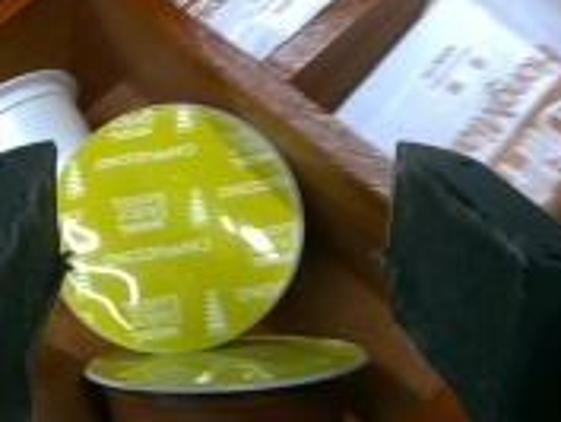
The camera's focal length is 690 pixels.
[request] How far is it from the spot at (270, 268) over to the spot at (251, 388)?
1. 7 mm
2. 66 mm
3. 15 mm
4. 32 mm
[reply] 4.
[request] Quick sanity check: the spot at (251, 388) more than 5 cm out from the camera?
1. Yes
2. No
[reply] 1.
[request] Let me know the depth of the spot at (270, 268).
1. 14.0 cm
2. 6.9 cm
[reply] 1.
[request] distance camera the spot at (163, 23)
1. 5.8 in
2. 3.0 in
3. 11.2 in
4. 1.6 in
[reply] 1.
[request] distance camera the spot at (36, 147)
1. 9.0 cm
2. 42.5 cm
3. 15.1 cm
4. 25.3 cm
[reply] 1.
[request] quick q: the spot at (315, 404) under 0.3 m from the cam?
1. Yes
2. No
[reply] 1.
